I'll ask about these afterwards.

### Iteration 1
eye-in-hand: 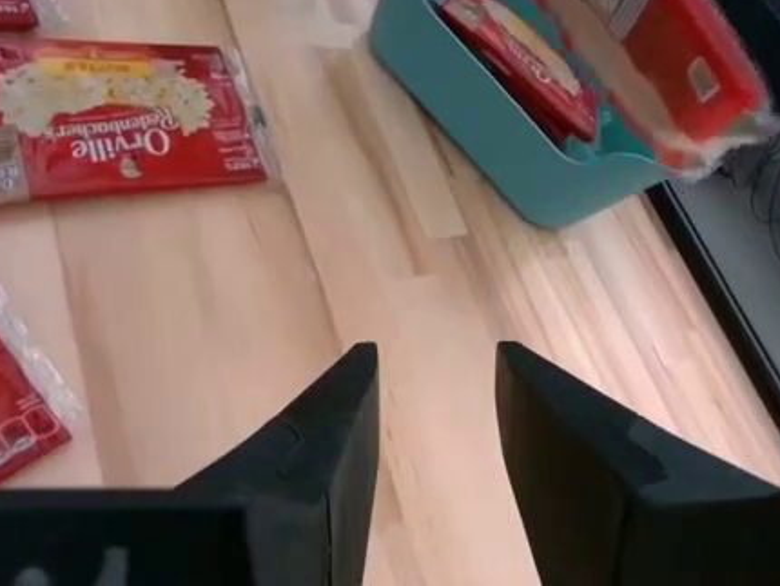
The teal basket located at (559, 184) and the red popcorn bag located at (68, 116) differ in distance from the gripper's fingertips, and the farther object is the teal basket.

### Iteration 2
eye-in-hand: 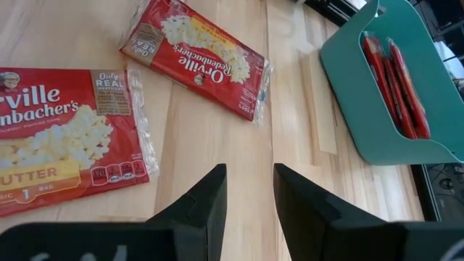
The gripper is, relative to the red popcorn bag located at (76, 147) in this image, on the right.
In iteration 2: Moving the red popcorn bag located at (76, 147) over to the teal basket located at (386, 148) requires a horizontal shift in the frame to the right.
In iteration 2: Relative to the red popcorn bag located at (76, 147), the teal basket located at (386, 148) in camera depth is farther.
